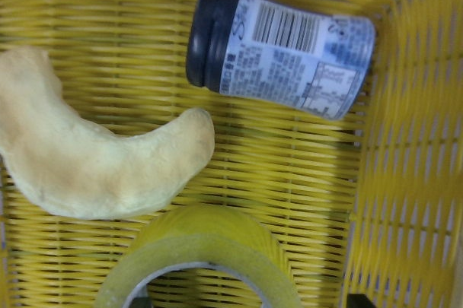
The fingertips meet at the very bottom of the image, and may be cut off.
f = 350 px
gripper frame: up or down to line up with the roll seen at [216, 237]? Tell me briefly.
It's up.
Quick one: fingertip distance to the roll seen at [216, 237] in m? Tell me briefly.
The gap is 0.034 m.
